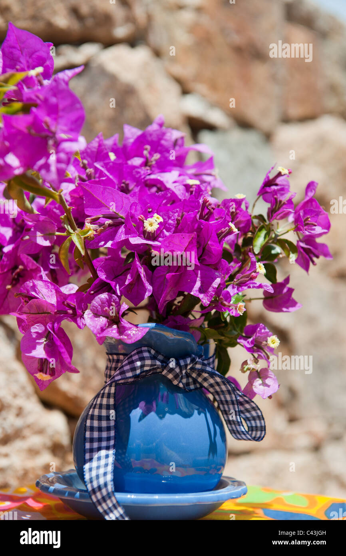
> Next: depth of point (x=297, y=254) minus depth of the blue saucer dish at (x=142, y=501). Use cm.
8.1 cm
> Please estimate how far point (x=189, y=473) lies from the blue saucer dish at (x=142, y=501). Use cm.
3.9 cm
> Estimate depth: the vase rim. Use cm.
49.1 cm
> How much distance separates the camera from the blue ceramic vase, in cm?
47.8 cm
